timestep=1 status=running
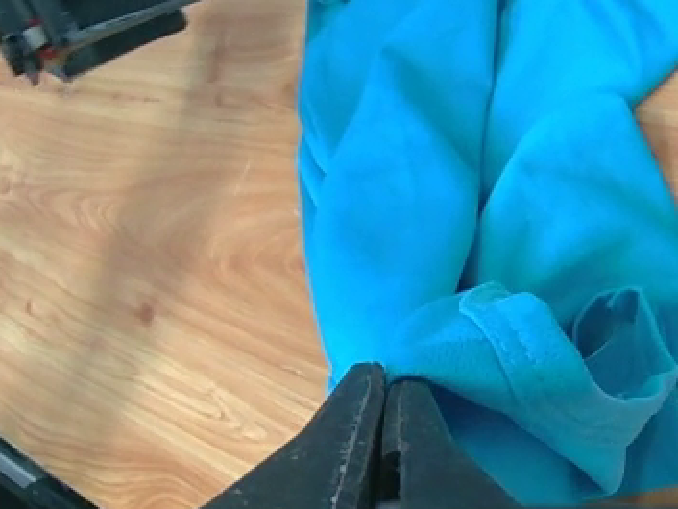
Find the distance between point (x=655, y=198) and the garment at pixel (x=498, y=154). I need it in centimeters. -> 7.8
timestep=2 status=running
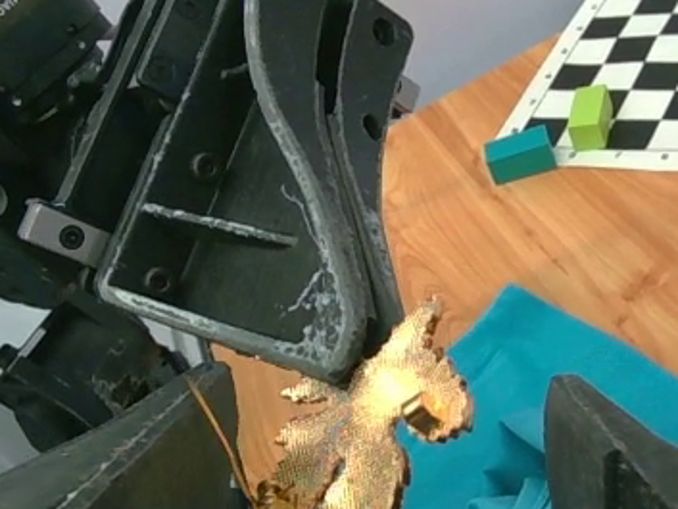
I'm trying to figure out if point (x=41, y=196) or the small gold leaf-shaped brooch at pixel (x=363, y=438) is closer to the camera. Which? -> small gold leaf-shaped brooch at pixel (x=363, y=438)
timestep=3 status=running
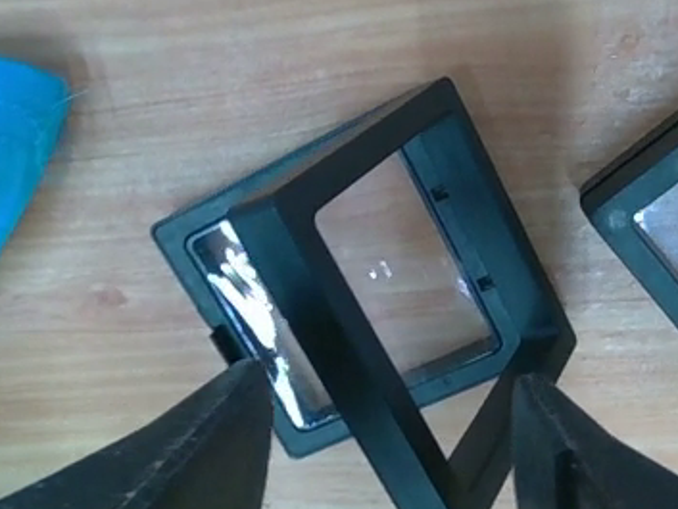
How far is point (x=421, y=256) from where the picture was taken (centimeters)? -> 19.9
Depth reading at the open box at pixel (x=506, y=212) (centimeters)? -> 18.2
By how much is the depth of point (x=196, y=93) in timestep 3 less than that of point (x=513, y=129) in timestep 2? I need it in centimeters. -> 48.4
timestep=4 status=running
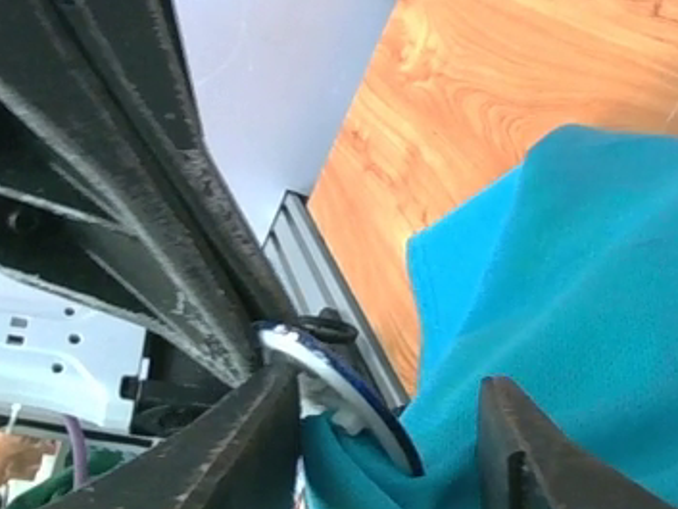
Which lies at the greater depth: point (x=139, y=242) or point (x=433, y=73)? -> point (x=433, y=73)
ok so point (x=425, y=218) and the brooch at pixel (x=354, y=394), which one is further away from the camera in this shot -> point (x=425, y=218)
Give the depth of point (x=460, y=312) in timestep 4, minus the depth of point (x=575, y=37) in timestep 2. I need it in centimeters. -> -29.8
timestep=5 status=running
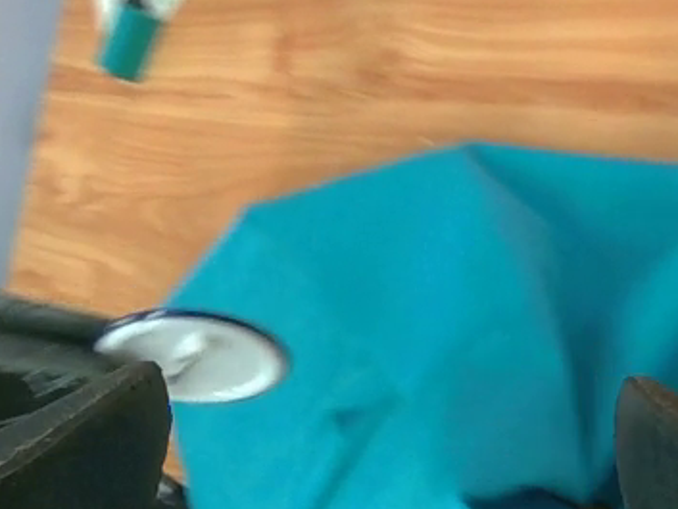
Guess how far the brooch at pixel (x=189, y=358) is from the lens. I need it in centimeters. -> 18.9
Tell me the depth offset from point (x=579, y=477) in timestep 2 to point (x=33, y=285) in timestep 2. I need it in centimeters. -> 22.6
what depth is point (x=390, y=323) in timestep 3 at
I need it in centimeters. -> 20.6
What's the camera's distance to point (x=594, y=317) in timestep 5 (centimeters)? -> 28.8
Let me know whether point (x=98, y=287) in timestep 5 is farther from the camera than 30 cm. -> yep
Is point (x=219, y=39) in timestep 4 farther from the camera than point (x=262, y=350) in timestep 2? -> yep
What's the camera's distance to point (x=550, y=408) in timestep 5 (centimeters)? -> 25.9
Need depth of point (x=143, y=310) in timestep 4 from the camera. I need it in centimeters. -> 17.1
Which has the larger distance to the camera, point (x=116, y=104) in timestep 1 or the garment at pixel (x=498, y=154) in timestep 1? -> point (x=116, y=104) in timestep 1
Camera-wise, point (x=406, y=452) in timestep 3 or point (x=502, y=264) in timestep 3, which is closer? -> point (x=406, y=452) in timestep 3
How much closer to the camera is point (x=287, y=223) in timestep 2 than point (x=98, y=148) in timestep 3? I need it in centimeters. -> 3.0
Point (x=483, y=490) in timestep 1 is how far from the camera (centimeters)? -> 8.7
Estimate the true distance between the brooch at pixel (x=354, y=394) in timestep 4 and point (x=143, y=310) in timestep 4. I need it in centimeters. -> 5.4
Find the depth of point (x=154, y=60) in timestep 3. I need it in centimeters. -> 19.7
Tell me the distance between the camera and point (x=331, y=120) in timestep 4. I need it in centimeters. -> 79.3
